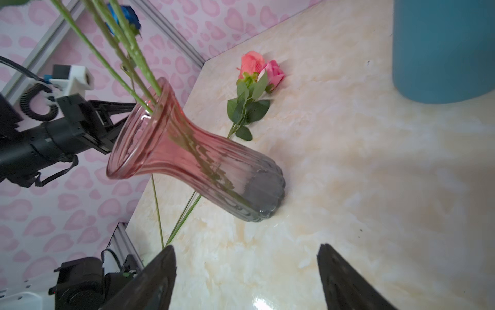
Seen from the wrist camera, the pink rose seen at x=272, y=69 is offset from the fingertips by 0.060 m right.
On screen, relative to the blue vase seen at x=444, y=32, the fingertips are lower.
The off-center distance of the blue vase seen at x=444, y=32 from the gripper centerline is 0.163 m right.
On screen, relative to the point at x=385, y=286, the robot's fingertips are higher.
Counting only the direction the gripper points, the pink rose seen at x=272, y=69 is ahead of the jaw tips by 0.338 m.
